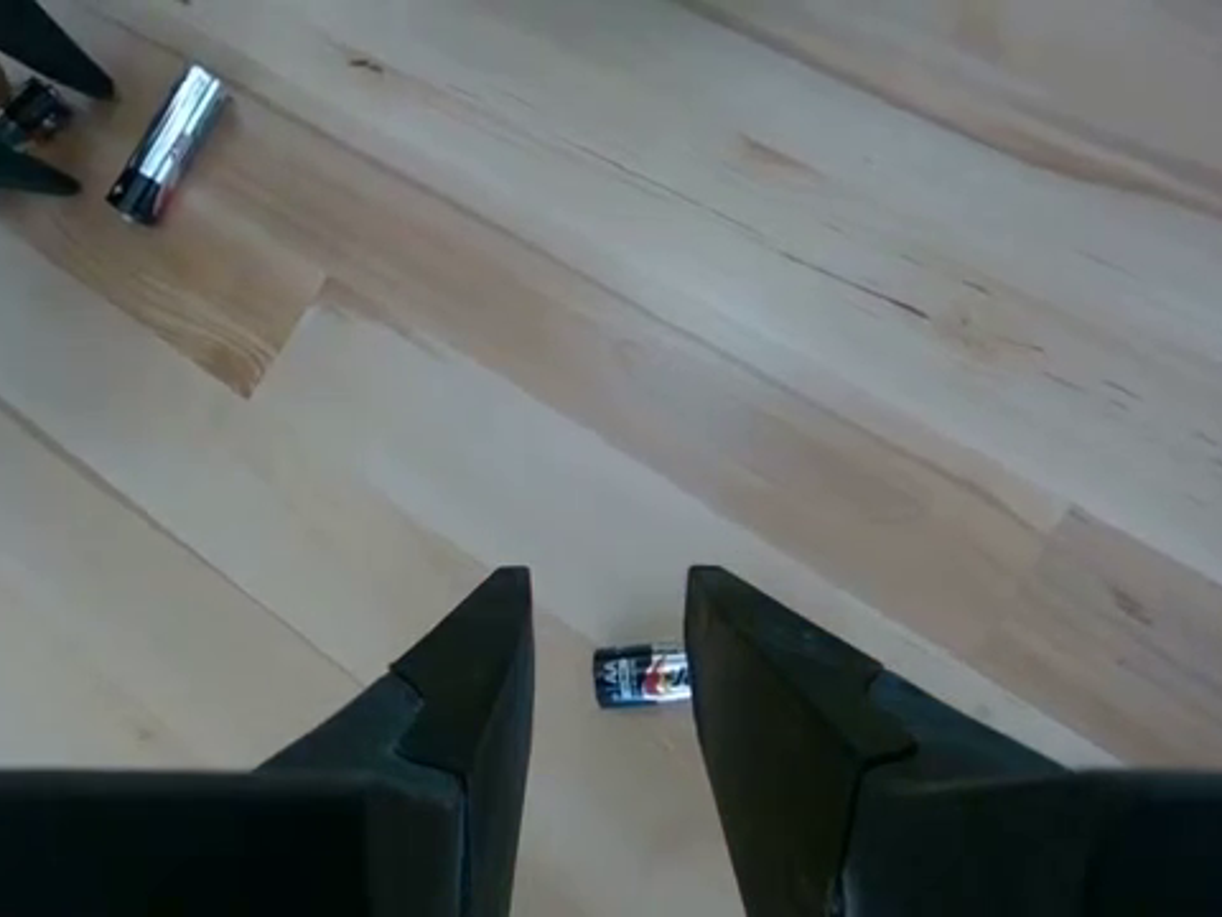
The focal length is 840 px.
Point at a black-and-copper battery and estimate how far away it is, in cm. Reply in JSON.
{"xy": [189, 113], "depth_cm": 24.7}
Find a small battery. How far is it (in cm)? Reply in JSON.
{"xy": [642, 673], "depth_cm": 19.1}
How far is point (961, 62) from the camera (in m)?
0.21
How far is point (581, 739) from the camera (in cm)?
20.3
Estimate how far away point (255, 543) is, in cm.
23.1
